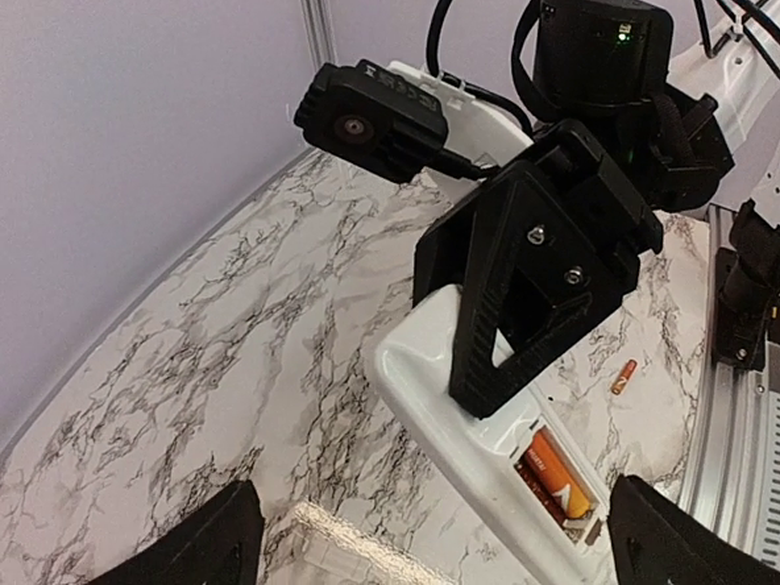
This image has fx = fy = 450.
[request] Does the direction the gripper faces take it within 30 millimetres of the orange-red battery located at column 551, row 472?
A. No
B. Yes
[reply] A.
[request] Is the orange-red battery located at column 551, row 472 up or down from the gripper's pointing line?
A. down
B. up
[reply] A.
